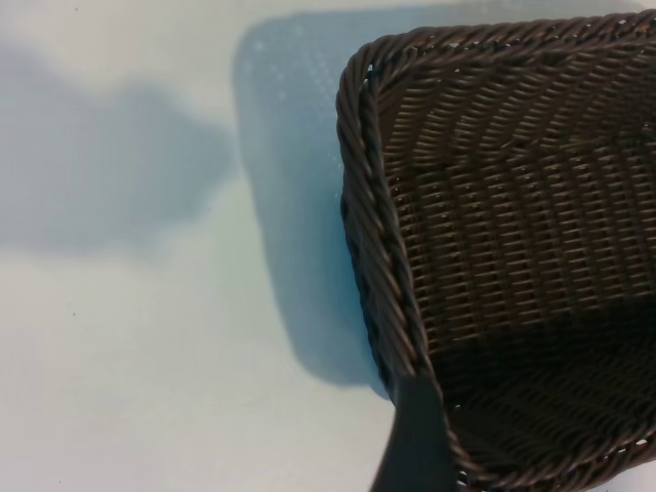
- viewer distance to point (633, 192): 36.4 cm.
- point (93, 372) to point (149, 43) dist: 19.0 cm.
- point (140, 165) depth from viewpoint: 30.5 cm.
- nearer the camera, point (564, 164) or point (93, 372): Point (93, 372).
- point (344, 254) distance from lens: 33.3 cm.
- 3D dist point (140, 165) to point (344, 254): 13.2 cm.
